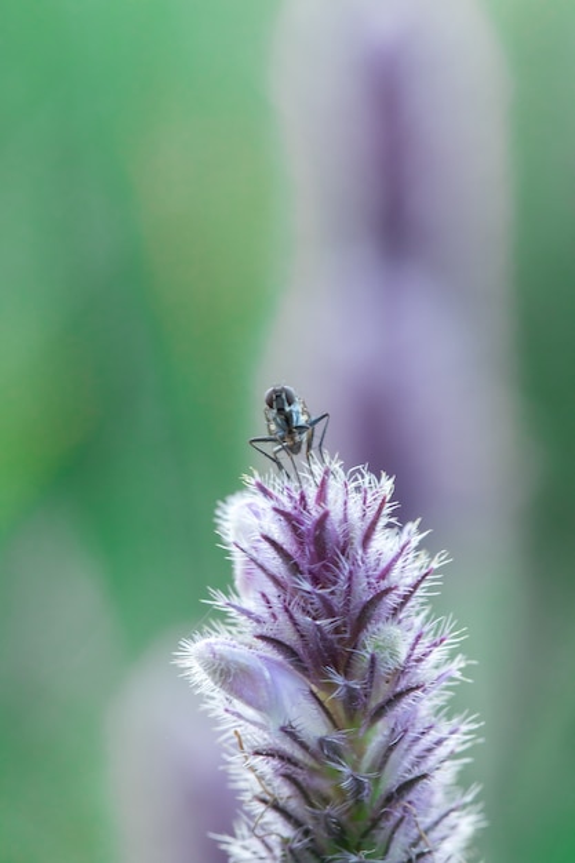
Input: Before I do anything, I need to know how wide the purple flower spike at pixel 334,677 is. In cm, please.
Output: 1.2 cm.
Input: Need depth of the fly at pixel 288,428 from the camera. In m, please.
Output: 0.088 m.
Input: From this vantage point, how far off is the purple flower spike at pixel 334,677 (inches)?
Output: 3.0 in.
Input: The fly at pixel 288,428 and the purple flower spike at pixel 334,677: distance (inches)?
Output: 0.7 in.
